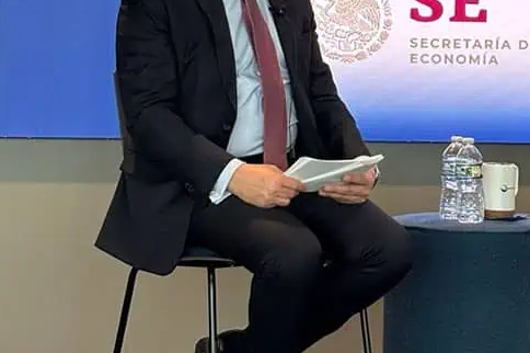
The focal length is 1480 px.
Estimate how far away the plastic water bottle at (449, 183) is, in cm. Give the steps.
Edges: (452, 136), (447, 220)
Real size ≈ 21.4 cm
Size in the image = √((452 - 447)² + (220 - 136)²) = 84 px
Depth = focal length × real size / size in the image = 1480 × 21.4 / 84 = 377.0 cm
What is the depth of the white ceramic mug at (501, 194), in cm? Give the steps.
Edges: (500, 163), (500, 219)
Real size ≈ 14.2 cm
Size in the image = 219 - 163 = 56 px
Depth = focal length × real size / size in the image = 1480 × 14.2 / 56 = 375.3 cm
